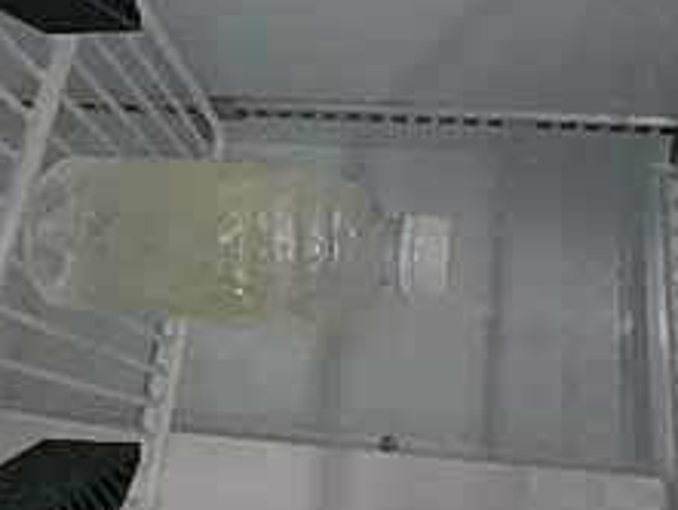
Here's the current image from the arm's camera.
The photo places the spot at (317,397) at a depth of 39.1 cm.
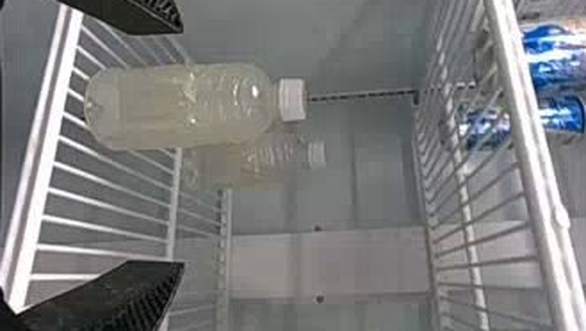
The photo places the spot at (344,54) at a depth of 45.5 cm.
